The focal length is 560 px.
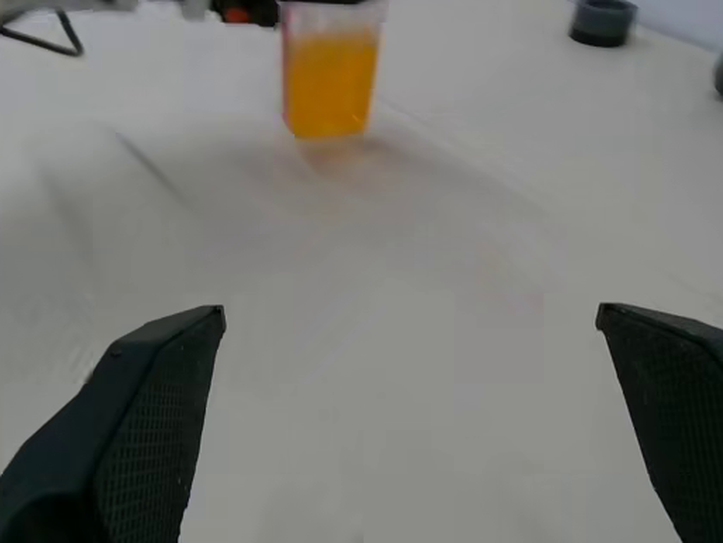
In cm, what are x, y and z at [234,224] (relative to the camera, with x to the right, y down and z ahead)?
(-7.4, -2.7, 32.3)

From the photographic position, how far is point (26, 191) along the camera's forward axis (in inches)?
13.21

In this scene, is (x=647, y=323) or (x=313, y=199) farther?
(x=313, y=199)

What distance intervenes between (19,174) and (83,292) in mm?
127

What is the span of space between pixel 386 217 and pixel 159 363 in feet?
0.89

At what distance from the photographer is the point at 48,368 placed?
244 mm

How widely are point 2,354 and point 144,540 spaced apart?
0.743 feet

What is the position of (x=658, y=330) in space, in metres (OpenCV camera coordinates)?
(0.045, 0.009, 0.085)

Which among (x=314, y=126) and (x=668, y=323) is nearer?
(x=668, y=323)

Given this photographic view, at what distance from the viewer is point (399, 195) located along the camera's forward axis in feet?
1.17

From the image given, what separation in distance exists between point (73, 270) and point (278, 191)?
127 millimetres

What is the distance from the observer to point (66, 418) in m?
0.06

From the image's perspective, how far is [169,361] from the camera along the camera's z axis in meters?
0.08

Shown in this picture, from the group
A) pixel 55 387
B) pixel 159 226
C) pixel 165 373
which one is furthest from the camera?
pixel 159 226

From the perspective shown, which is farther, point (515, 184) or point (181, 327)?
point (515, 184)

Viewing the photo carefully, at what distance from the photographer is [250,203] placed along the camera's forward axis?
33.9cm

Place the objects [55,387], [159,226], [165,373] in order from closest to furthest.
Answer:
1. [165,373]
2. [55,387]
3. [159,226]

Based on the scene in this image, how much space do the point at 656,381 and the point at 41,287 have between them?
285 millimetres

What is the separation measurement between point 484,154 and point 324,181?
0.399ft

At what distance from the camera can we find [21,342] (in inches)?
9.99

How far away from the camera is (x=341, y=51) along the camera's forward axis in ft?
1.17

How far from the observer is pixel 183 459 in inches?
3.17

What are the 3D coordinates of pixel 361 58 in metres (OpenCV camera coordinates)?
(0.000, -0.142, 0.369)
